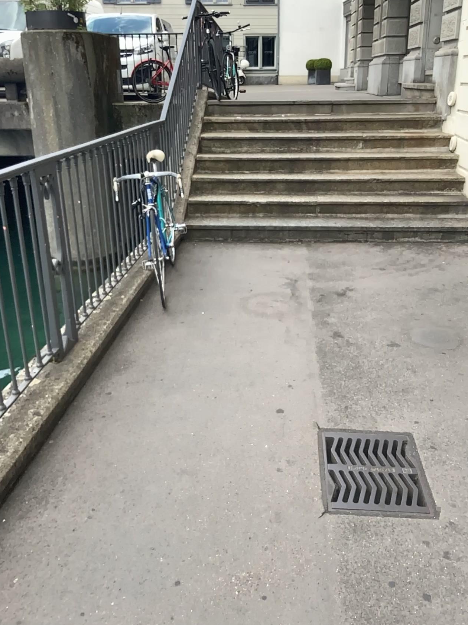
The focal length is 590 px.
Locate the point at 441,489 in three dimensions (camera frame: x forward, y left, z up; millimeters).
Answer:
(2314, -809, -688)

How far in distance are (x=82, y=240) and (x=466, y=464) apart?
230 cm

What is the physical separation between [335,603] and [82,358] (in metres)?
1.81

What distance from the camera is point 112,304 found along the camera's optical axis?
3747 millimetres

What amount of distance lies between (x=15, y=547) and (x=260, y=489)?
2.96ft

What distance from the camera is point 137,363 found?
3346 millimetres

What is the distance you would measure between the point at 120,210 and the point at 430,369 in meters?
2.37

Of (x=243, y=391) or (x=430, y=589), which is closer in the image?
(x=430, y=589)

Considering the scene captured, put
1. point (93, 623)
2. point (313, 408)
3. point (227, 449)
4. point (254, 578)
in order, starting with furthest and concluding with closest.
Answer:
point (313, 408), point (227, 449), point (254, 578), point (93, 623)

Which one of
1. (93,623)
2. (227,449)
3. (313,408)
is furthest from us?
(313,408)

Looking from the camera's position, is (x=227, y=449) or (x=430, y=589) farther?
(x=227, y=449)

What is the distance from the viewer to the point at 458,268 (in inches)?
188

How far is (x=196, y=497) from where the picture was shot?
2.30 meters

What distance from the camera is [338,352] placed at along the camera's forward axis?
3.47 m

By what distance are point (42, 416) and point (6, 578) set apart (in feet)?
2.68

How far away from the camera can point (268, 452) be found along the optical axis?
2554 mm

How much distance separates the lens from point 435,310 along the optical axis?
399 cm

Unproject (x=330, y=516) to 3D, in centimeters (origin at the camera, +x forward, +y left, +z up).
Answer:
(219, -35, -75)

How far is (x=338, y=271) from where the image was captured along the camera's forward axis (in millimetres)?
4827

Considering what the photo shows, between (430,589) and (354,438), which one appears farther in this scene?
(354,438)

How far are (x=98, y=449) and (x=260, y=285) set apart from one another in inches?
89.0

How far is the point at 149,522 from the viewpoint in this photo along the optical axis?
2.17 meters

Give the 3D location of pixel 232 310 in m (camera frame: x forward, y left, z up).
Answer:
(4.07, 0.01, 0.01)
